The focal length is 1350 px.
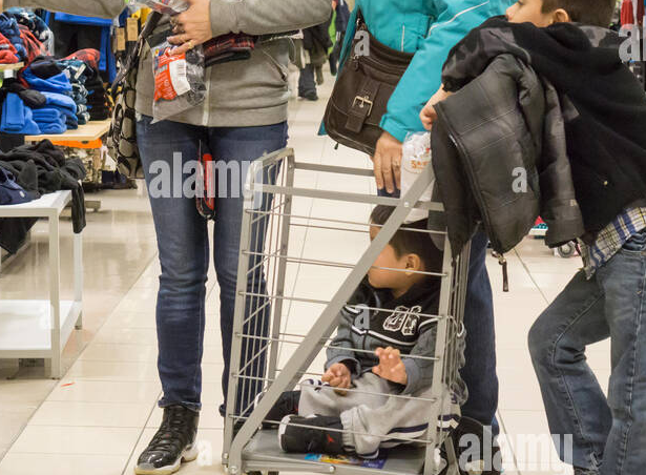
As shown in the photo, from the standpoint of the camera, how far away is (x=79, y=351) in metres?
5.00

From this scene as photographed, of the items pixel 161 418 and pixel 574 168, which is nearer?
pixel 574 168

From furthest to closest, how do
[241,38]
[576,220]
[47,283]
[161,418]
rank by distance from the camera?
1. [47,283]
2. [161,418]
3. [241,38]
4. [576,220]

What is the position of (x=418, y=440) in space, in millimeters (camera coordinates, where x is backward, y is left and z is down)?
(-3016, -210, 450)

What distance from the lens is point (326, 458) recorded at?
9.86ft

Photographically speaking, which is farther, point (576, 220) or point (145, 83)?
point (145, 83)

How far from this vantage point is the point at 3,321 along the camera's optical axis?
490 centimetres

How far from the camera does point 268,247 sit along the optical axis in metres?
3.19

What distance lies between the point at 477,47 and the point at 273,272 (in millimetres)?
1021

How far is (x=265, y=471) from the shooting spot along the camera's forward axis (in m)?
3.43

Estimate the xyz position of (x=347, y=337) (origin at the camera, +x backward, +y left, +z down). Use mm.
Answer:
(-3119, -55, 231)

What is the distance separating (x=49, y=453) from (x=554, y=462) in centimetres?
142

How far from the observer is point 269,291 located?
144 inches

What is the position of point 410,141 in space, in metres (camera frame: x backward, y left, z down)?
(-2.95, -0.19, -0.21)

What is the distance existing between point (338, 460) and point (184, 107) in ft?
3.23

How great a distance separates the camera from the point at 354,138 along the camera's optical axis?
3203 millimetres

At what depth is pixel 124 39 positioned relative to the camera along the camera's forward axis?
9360 millimetres

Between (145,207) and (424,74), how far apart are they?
581 cm

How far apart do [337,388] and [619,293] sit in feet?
2.14

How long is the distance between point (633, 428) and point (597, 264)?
371 millimetres

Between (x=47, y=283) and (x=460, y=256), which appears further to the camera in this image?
(x=47, y=283)

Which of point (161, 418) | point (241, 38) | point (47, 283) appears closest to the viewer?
point (241, 38)

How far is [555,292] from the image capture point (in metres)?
6.23
